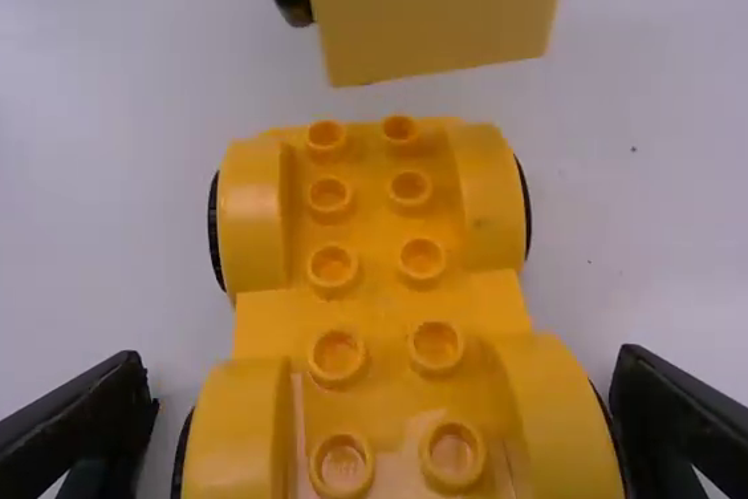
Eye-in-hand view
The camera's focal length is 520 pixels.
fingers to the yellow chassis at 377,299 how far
About 1.5 cm

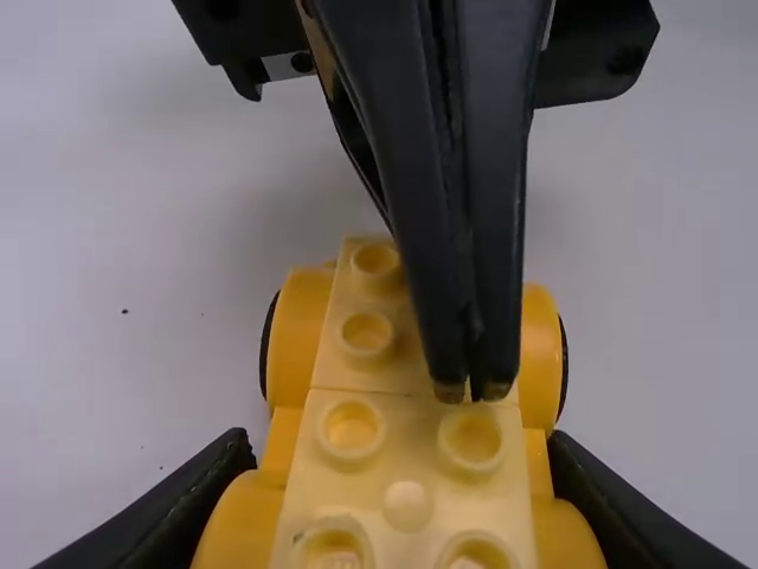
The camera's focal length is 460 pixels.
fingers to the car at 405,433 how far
About 3.3 cm

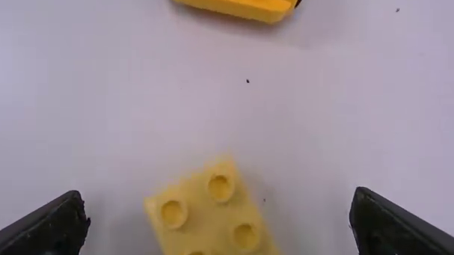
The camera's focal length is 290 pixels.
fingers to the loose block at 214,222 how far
About 0.5 cm

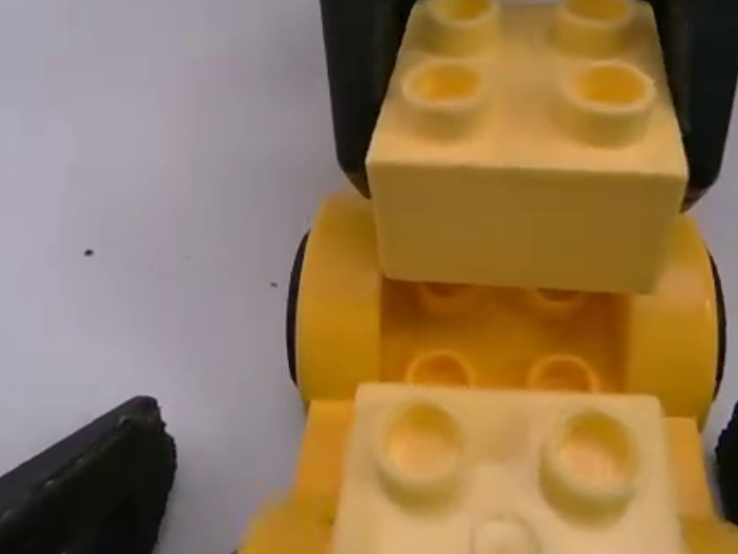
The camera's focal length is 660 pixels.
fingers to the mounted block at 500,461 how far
About 3.2 cm

